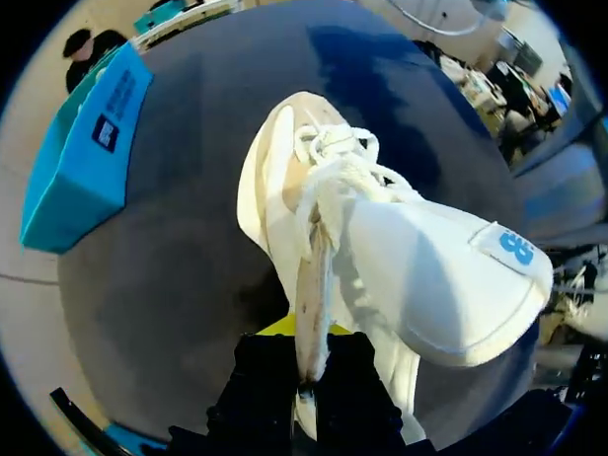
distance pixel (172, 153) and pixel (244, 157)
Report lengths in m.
About 0.120 m, straight-line.
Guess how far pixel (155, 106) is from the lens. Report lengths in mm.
Approximately 273 mm.
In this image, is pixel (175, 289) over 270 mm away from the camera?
No
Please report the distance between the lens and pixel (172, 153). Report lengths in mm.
About 244 mm from the camera.
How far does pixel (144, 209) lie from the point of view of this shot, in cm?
That's 22.8 cm.
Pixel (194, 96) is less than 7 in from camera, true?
No
